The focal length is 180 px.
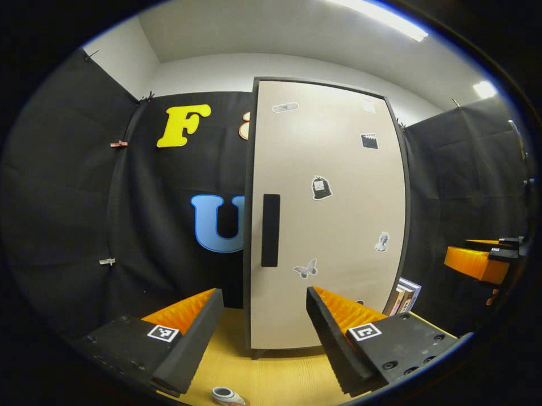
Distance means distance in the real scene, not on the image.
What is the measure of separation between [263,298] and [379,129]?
532mm

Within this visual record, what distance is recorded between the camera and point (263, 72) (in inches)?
38.59

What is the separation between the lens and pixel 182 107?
0.846 meters

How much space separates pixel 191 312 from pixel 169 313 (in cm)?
1.6

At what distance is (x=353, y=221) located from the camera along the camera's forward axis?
35.0 centimetres

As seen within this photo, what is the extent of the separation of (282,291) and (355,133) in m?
0.436

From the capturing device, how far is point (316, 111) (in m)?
0.367

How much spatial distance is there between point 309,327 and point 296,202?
0.356 m

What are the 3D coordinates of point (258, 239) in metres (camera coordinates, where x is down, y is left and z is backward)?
(0.082, 0.024, -0.351)

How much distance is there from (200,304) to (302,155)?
0.343m

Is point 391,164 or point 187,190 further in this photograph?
point 187,190

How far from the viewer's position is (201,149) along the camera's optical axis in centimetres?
85.1

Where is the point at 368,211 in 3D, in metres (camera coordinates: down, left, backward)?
(0.021, -0.213, -0.351)

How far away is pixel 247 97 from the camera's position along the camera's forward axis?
0.929 meters

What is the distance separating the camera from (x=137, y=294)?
2.342 ft

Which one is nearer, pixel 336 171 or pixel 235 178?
pixel 336 171

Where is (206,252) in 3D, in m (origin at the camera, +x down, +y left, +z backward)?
(0.273, 0.313, -0.808)

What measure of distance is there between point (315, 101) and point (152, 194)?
872 mm

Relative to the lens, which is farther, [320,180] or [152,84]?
[152,84]

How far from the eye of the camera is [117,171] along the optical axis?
72.7 cm

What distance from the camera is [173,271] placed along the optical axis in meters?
0.765
